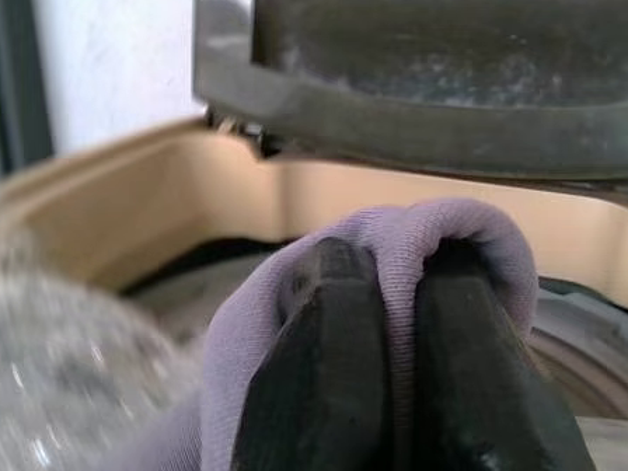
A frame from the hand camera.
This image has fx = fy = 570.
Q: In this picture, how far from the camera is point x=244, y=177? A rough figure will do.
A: 0.46 m.
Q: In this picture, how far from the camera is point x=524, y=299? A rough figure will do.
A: 0.09 m.
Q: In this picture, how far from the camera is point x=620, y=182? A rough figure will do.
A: 0.37 m.
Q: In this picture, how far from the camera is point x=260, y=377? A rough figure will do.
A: 0.06 m.
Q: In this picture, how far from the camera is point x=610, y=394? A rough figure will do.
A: 0.37 m.
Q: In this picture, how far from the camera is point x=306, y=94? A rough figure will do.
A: 0.44 m.
